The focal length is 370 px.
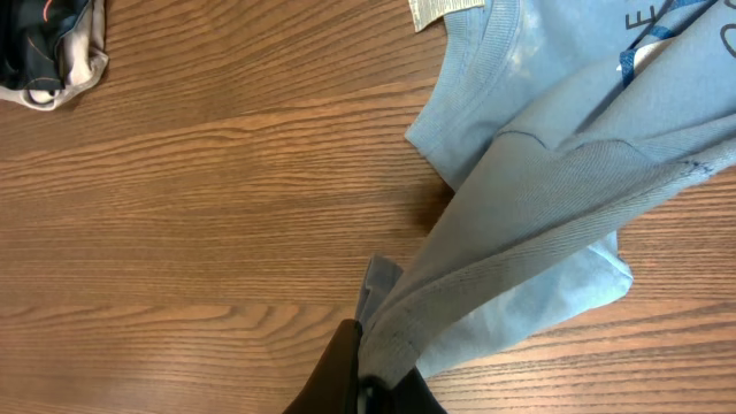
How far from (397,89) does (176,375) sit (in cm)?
34.8

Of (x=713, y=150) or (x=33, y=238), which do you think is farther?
(x=33, y=238)

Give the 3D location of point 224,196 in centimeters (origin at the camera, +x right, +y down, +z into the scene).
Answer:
(-12.3, -1.0, 31.6)

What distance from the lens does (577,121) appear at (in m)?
0.224

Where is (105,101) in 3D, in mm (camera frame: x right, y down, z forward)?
(-239, -96, 335)

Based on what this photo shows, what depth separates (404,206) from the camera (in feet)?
0.900

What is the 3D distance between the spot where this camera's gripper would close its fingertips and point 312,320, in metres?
0.232

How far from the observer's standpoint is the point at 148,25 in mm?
307

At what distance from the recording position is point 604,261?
0.236 metres

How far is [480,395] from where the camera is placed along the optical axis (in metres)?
0.284

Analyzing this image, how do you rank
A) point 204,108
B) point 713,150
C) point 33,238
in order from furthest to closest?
1. point 33,238
2. point 204,108
3. point 713,150

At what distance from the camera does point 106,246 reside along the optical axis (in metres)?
0.367

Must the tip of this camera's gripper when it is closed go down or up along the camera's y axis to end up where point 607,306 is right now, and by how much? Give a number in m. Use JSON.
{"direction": "down", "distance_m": 0.032}

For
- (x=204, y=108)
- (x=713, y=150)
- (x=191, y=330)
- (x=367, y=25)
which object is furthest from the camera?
(x=191, y=330)

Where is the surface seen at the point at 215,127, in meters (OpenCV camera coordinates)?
(-0.127, -0.067, 0.307)

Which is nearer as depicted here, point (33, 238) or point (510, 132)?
point (510, 132)

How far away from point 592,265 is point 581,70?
0.122m

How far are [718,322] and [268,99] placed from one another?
1.111 ft

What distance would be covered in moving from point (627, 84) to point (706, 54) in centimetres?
3.8

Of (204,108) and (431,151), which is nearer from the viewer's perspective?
(431,151)

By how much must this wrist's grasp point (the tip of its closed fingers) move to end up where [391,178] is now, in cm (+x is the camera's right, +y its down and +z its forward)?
(1.7, -5.5, 17.8)

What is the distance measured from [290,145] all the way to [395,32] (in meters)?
0.112

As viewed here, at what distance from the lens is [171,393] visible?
0.379m

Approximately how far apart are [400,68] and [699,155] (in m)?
0.183

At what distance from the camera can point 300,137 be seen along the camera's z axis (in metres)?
0.287

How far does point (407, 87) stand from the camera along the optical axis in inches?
10.17

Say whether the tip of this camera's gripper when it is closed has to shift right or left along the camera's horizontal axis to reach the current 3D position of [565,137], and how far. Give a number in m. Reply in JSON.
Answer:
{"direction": "right", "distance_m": 0.120}
